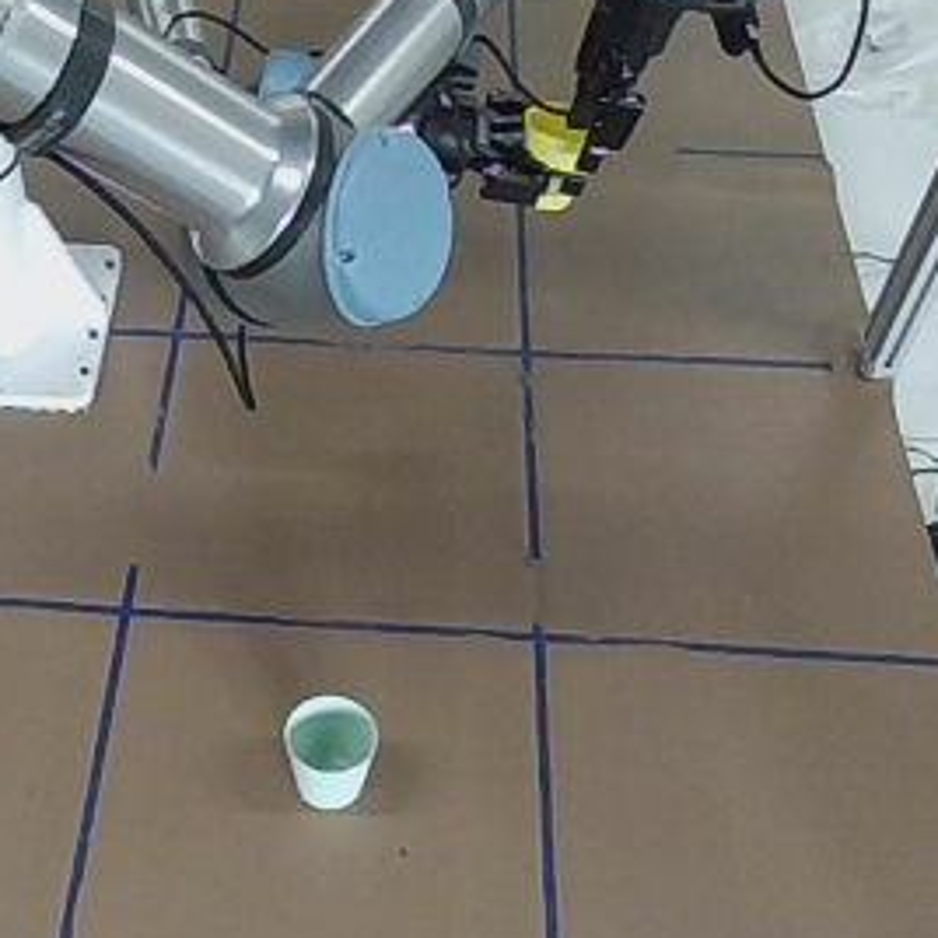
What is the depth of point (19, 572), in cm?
127.7
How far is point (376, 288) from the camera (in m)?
0.795
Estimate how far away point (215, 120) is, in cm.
73.1
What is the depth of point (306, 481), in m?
1.351
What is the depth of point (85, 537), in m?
1.309
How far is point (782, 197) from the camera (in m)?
1.636
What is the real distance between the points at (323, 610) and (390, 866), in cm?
27.7
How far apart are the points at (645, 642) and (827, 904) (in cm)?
29.1
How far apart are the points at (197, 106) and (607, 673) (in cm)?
68.5
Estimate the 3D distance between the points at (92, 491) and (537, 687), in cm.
49.9
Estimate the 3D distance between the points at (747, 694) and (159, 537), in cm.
59.0
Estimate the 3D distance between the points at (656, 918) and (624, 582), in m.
0.357
